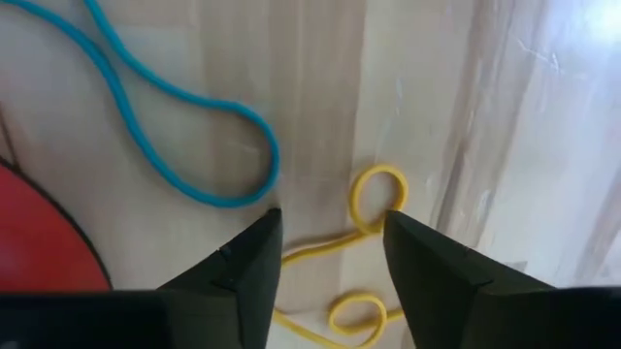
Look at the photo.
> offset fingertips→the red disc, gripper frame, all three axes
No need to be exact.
Left: 0.08 m, down: 0.00 m, back: 0.02 m
